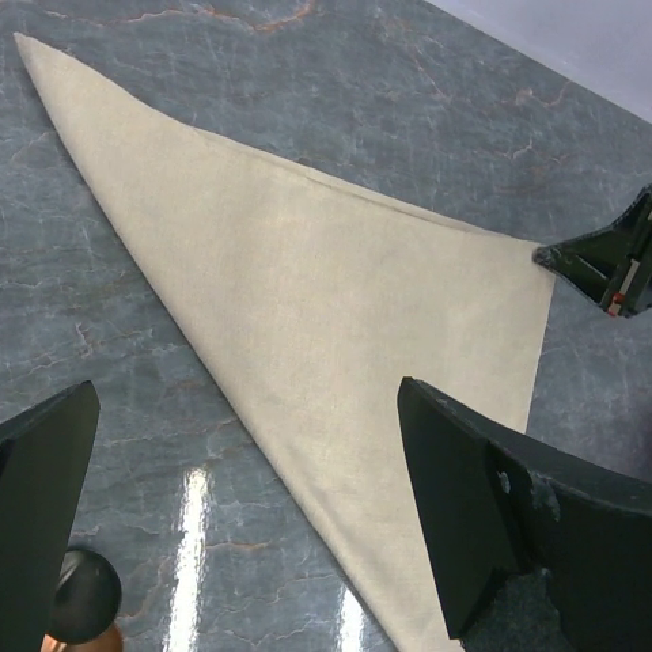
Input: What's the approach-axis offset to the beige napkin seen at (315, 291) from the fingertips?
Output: Approx. 8.4 in
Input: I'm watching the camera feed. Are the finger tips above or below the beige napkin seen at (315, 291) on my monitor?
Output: Below
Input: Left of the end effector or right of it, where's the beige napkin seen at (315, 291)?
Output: Right
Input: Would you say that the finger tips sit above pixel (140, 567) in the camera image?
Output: Yes
